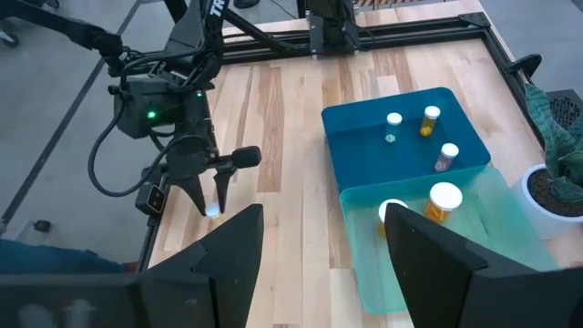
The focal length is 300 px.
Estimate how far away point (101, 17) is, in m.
3.027
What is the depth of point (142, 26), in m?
2.811
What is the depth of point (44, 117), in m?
2.214
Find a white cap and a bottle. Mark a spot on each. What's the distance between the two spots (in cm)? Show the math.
White cap: pixel (446, 197), depth ~ 44.4 cm
Bottle: pixel (432, 110), depth ~ 54.9 cm
Offset in the image plane ~ 15.4 cm
Depth offset = 54.9 - 44.4 = 10.5 cm
Distance = sqrt(offset in the image plane**2 + depth offset**2) = sqrt(15.4**2 + 10.5**2) = 18.6 cm
